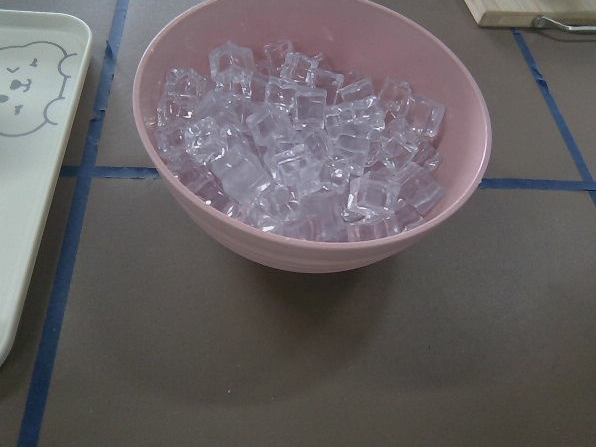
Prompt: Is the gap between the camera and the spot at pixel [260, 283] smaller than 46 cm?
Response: Yep.

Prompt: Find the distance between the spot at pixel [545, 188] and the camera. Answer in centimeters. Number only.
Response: 37.7

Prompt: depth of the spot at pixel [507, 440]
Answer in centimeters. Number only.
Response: 26.9

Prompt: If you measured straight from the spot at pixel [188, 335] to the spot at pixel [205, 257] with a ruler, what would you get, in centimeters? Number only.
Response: 5.3

